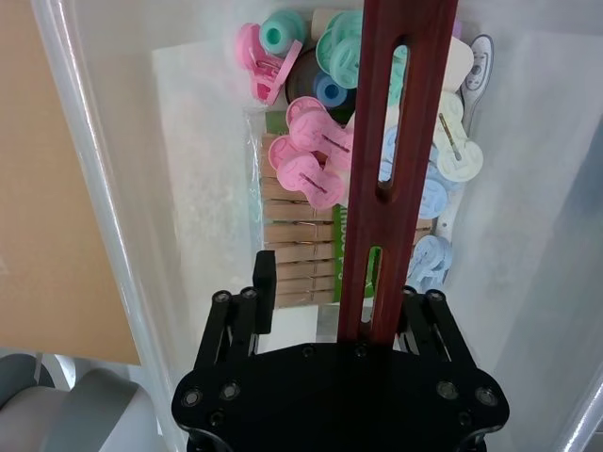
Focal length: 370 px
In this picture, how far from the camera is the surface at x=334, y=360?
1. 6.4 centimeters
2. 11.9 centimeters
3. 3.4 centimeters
2
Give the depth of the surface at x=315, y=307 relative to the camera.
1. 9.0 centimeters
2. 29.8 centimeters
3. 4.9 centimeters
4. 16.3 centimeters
2
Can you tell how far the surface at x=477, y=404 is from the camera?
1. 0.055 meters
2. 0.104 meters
2
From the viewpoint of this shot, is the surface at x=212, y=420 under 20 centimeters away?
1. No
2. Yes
2
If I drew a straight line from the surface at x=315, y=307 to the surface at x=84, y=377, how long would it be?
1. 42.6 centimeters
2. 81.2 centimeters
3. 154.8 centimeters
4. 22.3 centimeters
1
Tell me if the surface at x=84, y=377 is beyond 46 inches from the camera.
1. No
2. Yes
1
